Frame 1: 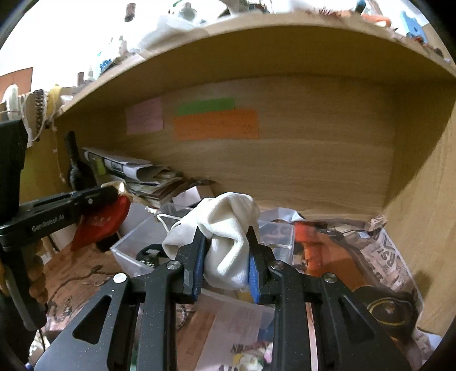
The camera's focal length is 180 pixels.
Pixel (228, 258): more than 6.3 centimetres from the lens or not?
yes

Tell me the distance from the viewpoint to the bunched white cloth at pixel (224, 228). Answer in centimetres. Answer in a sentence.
From the viewpoint of this photo, the bunched white cloth at pixel (224, 228) is 10.5 centimetres away.

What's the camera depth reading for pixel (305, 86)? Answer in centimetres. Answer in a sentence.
The estimated depth of pixel (305, 86) from the camera is 27.1 centimetres.

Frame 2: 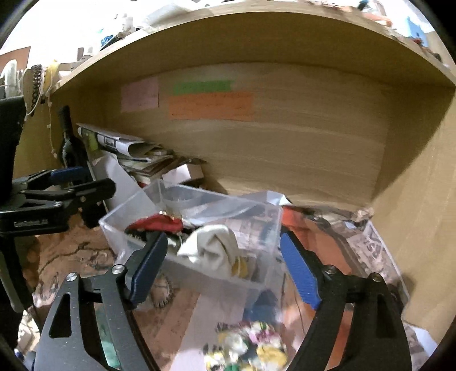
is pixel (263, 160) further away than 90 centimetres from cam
no

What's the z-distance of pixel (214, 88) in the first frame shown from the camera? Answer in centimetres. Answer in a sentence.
The distance between the lens and pixel (214, 88) in the first frame shown is 33.5 centimetres.

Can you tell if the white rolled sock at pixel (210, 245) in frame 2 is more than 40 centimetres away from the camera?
no

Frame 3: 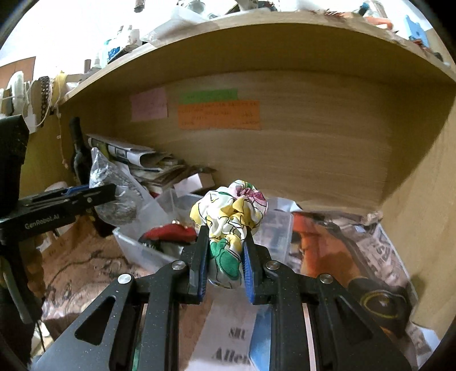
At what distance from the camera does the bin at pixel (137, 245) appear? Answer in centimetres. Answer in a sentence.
The bin at pixel (137, 245) is at a depth of 22.2 centimetres.

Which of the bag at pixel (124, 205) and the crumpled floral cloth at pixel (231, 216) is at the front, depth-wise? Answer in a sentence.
Comparing how far the bag at pixel (124, 205) and the crumpled floral cloth at pixel (231, 216) are from the camera, the nearer is the crumpled floral cloth.

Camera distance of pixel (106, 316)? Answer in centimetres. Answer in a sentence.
The z-distance from the camera to pixel (106, 316) is 4.7 centimetres.

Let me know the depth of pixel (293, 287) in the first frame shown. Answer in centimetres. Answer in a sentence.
Looking through the camera, pixel (293, 287) in the first frame shown is about 6.3 centimetres away.

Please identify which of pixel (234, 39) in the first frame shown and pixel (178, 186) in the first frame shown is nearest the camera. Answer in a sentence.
Between pixel (234, 39) in the first frame shown and pixel (178, 186) in the first frame shown, the one more in the foreground is pixel (234, 39) in the first frame shown.

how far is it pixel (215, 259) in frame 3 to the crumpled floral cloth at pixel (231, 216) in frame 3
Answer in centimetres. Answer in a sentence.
The actual distance between pixel (215, 259) in frame 3 and the crumpled floral cloth at pixel (231, 216) in frame 3 is close to 3.0 centimetres.

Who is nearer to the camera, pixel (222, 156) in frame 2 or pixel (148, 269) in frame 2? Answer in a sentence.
In the comparison between pixel (222, 156) in frame 2 and pixel (148, 269) in frame 2, the closer to the camera is pixel (148, 269) in frame 2.

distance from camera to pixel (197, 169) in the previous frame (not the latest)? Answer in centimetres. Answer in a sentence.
The camera is separated from pixel (197, 169) in the previous frame (not the latest) by 41.4 centimetres.

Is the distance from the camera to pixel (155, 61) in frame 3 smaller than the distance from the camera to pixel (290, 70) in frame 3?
yes

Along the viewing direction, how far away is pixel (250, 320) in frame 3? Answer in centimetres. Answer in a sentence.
Pixel (250, 320) in frame 3 appears at a camera distance of 18.4 centimetres.

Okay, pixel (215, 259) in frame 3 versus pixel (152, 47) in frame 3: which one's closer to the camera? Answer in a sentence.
The nearer to the camera, of pixel (215, 259) in frame 3 and pixel (152, 47) in frame 3, is pixel (215, 259) in frame 3.

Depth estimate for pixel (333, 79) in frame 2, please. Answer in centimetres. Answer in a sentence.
Pixel (333, 79) in frame 2 has a depth from the camera of 24.7 centimetres.

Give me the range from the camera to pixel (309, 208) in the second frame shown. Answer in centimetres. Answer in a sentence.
From the lens, pixel (309, 208) in the second frame shown is about 38.4 centimetres away.

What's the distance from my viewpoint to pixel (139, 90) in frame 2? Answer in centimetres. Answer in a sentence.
The distance from the camera to pixel (139, 90) in frame 2 is 38.9 centimetres.

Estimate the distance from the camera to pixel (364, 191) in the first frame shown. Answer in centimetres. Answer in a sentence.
Judging by eye, pixel (364, 191) in the first frame shown is 30.0 centimetres from the camera.

